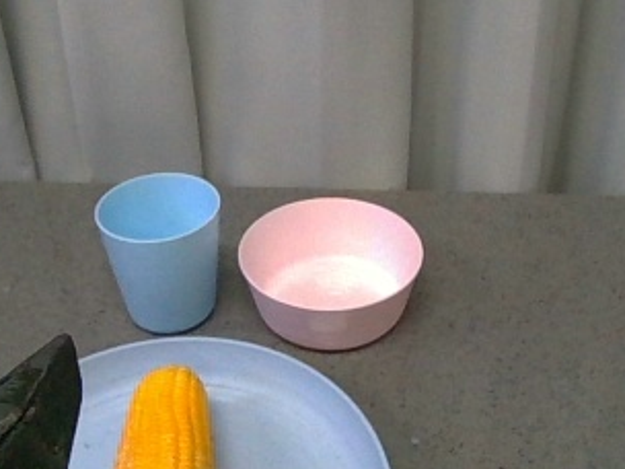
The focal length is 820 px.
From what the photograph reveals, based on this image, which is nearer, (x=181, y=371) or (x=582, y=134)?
(x=181, y=371)

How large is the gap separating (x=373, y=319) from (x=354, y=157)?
0.640ft

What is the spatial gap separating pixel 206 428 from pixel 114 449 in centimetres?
5.2

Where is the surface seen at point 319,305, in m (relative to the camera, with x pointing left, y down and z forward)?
(-0.005, 0.047, 0.551)

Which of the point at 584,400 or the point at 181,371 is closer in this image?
the point at 181,371

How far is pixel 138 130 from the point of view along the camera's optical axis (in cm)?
65.5

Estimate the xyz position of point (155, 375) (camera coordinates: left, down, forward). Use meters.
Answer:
(0.083, 0.074, 0.444)

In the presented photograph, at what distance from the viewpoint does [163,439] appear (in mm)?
398

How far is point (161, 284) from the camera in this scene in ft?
1.66

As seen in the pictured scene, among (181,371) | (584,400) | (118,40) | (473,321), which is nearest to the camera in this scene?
(181,371)

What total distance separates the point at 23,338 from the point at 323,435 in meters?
0.22

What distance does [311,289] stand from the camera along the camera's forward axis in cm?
56.6

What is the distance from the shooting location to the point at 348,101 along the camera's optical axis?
2.055ft

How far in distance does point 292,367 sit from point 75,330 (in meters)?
0.16

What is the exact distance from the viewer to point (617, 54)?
0.62 metres

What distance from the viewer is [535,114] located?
636 millimetres

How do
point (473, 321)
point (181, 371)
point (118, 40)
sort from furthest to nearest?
1. point (118, 40)
2. point (473, 321)
3. point (181, 371)

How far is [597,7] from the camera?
61.2cm

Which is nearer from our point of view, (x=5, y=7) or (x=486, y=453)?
(x=486, y=453)

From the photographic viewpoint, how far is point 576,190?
0.70 meters

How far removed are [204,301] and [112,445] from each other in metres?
0.12

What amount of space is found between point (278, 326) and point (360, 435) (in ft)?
0.35

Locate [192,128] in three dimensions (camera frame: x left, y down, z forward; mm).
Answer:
(96, -86, 658)
